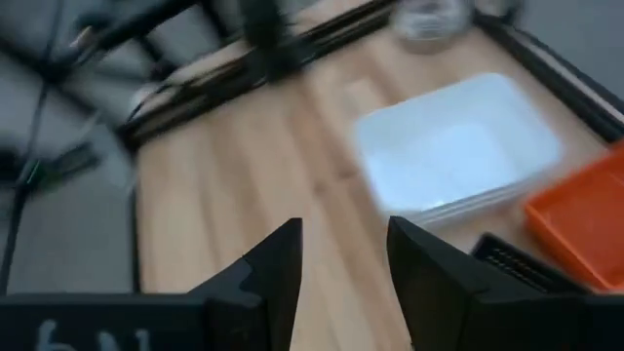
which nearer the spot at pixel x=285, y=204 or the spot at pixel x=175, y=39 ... the spot at pixel x=285, y=204
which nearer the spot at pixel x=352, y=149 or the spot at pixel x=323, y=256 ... the spot at pixel x=323, y=256
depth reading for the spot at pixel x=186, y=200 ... 0.57 m
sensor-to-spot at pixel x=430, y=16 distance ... 0.57 m
